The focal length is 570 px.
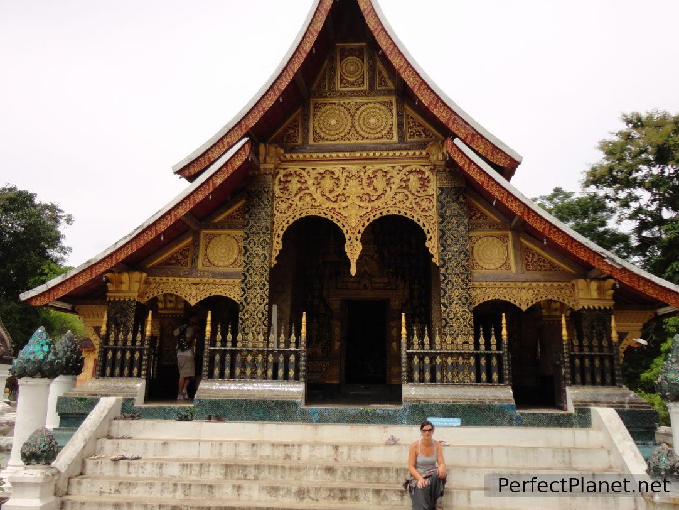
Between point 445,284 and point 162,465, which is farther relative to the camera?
point 445,284

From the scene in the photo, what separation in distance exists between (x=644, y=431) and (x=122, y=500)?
5560 millimetres

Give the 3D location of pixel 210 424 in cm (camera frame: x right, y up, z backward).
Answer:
(-146, -192, -646)

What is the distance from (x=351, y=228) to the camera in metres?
7.84

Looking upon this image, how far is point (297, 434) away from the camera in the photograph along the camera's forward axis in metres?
6.39

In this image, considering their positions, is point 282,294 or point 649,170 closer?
point 282,294

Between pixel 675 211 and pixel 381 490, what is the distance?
1697 cm

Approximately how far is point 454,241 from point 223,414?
3.73 meters

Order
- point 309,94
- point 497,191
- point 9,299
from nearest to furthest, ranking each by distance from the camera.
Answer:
point 497,191 < point 309,94 < point 9,299

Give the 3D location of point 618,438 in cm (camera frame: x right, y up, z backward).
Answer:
(286, -188, -581)

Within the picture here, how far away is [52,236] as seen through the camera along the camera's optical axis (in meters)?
29.4

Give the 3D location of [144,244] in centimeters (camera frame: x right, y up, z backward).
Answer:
(-249, 13, -723)

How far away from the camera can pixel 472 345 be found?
7221 mm

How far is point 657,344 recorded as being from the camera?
1863 centimetres

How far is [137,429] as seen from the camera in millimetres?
6543

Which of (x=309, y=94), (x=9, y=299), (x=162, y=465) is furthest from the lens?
(x=9, y=299)

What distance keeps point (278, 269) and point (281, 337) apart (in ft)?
5.70

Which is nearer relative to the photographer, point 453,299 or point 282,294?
point 453,299

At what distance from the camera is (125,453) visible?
6124 mm

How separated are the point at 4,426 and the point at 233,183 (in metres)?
4.79

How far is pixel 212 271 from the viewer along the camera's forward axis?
26.1 feet

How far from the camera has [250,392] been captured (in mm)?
7019

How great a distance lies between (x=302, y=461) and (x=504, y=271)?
12.1 feet
